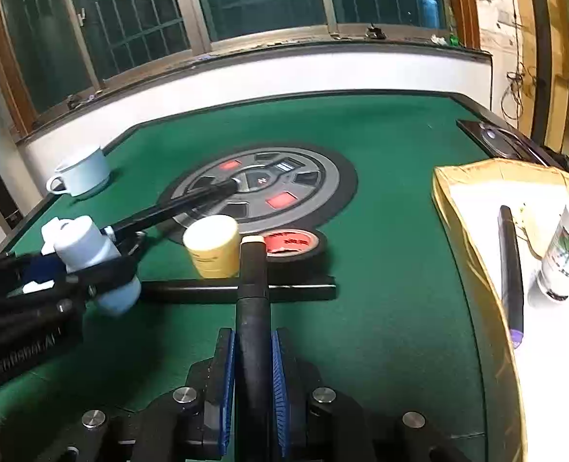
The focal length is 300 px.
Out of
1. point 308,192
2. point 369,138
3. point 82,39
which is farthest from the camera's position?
point 82,39

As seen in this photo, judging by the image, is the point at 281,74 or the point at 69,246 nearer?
the point at 69,246

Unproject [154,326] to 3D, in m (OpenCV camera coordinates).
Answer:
(-0.088, 0.064, 0.183)

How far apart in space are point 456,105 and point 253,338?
65.2 centimetres

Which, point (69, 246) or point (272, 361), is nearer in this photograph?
point (272, 361)

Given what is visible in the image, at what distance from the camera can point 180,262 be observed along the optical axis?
0.233 m

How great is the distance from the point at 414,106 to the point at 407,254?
0.439 meters

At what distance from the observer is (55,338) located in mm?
82

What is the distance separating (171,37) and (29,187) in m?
1.187

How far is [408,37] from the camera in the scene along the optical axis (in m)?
1.091

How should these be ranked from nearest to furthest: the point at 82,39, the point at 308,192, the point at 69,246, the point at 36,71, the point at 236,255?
the point at 69,246
the point at 236,255
the point at 308,192
the point at 82,39
the point at 36,71

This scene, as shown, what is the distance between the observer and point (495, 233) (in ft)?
0.656

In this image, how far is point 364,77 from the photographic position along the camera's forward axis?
1.168 metres

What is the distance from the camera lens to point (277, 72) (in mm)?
1183

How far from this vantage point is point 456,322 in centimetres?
15.7

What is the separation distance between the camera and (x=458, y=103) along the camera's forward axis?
21.23 inches

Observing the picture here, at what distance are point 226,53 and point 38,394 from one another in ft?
4.436

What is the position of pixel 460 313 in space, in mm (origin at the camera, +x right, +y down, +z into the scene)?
(115, 49, 162)

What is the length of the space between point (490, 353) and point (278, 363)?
4.49 inches

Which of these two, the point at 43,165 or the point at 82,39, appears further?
the point at 43,165

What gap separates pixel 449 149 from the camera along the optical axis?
1.153ft

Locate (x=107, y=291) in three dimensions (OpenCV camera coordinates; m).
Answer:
(-0.093, 0.030, 0.136)

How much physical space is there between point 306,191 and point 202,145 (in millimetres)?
251
